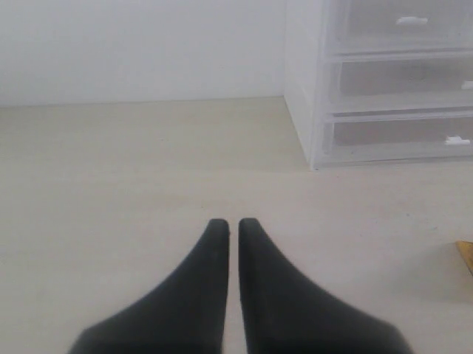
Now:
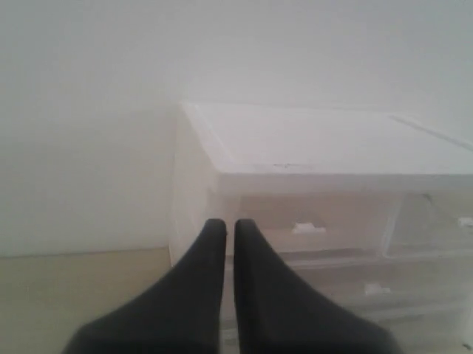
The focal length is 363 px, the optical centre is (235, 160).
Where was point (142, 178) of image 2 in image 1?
[258, 21]
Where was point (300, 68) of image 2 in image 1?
out of view
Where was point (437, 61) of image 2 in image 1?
out of view
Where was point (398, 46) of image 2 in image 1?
out of view
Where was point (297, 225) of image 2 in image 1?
[400, 17]
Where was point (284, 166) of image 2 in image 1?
out of view
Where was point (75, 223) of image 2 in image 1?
[205, 62]
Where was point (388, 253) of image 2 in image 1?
out of view
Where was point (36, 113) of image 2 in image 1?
out of view
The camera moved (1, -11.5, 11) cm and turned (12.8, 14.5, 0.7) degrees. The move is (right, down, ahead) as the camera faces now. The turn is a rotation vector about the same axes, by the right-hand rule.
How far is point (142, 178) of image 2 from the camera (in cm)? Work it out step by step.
In image 1: (258, 21)
Lens distortion: small
Without the rotation = (258, 21) rotated by (-12.8, -14.5, -0.7) degrees = (165, 107)
Disparity in y = 107 - 178 = -71 px
Pixels from centre = 107 - 160 = -53 px
Depth = (focal length * move down - pixels from centre * move ahead) / disparity = (363 * (-11.5) - (-53) * 11) / (-71) = (-4174.5 - (-583)) / (-71) = -3591.5 / (-71) = 50.6 cm
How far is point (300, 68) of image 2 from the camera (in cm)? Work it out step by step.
In image 1: out of view, so can't triangulate
Depth by eye ≈ 50.6 cm
